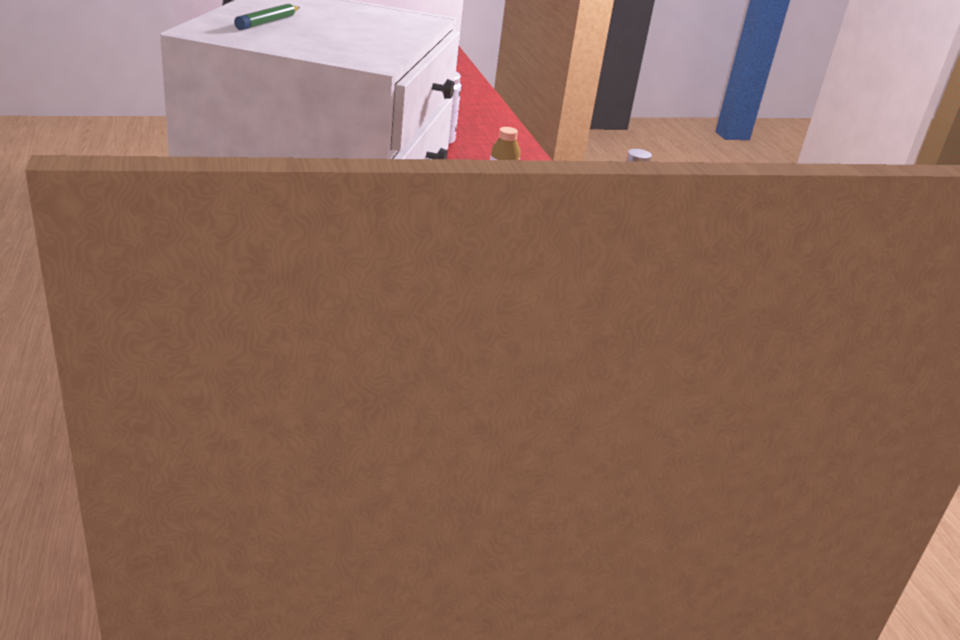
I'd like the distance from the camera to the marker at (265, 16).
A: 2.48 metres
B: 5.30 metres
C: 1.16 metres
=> C
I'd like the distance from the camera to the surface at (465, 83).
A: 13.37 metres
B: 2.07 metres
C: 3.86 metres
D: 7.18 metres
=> B
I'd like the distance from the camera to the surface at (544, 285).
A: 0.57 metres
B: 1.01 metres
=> A
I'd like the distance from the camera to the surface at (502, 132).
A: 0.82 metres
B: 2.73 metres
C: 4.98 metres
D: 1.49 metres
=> D
